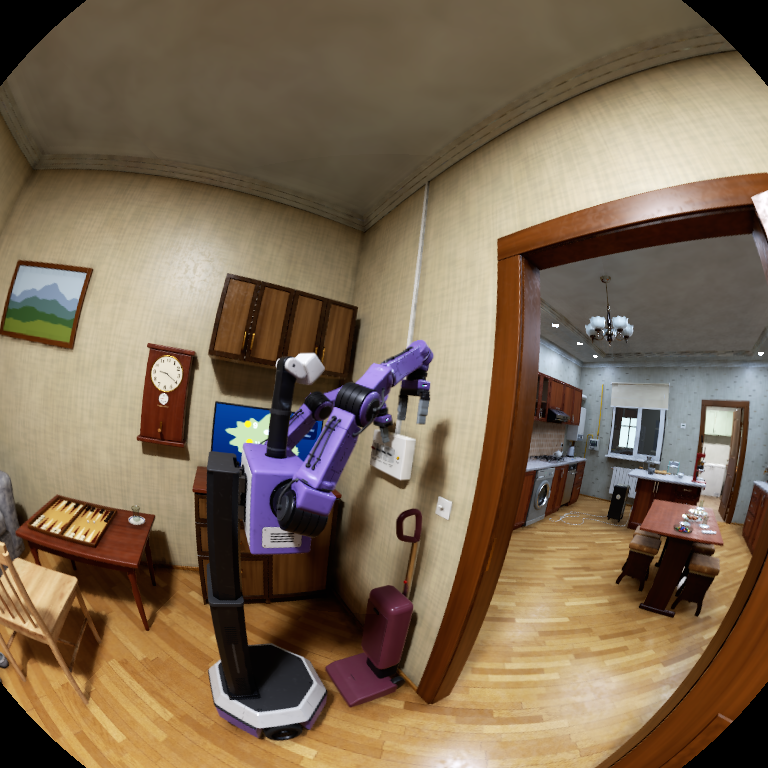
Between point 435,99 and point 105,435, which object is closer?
point 435,99

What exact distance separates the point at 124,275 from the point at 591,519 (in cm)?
635.5

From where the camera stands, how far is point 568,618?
1.412m

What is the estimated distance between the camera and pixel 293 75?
2.728 ft

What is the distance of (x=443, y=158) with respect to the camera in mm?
1381

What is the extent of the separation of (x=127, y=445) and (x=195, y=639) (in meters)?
1.299

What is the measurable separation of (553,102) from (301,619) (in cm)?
320.5

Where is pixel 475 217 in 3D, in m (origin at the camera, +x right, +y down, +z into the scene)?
(0.432, -0.787, 1.184)

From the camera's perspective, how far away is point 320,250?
2.113m

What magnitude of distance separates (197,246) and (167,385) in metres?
0.990

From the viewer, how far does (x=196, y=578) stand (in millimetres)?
1496

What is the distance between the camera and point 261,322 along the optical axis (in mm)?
1620

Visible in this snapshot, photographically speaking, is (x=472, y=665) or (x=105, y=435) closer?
(x=472, y=665)

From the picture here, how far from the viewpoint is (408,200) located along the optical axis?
1752 millimetres

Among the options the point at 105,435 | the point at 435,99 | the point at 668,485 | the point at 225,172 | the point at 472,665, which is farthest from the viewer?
the point at 668,485

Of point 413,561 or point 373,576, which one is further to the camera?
point 373,576

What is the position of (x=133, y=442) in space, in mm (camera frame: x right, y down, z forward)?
(-1674, 391, 1425)

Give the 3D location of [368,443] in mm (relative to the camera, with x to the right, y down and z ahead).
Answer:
(-92, 352, 1708)

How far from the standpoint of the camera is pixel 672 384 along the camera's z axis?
370.9cm

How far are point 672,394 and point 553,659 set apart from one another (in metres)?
5.455

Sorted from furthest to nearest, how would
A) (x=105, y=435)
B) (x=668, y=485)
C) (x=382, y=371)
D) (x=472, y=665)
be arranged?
1. (x=668, y=485)
2. (x=105, y=435)
3. (x=472, y=665)
4. (x=382, y=371)

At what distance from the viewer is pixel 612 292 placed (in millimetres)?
2489

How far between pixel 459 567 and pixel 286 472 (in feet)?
2.532
